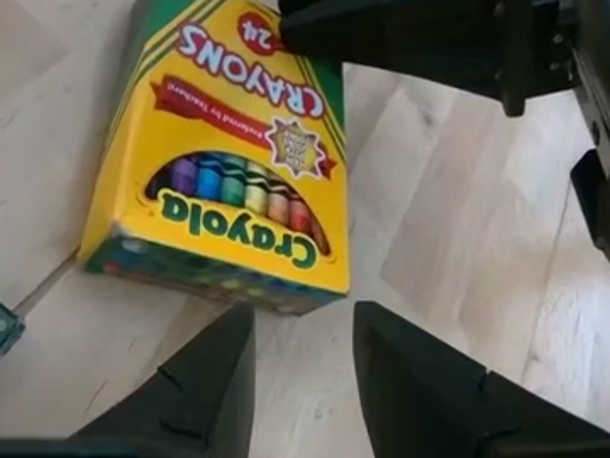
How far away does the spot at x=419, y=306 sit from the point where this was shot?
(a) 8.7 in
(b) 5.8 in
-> a
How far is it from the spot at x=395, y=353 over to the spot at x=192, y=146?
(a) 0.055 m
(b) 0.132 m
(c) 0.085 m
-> c
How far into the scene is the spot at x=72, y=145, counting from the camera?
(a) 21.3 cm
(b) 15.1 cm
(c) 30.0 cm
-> b
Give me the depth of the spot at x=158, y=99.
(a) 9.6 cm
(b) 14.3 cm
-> b
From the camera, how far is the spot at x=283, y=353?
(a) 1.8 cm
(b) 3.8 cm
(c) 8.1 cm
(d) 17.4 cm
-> d
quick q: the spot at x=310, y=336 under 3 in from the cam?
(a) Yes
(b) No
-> b
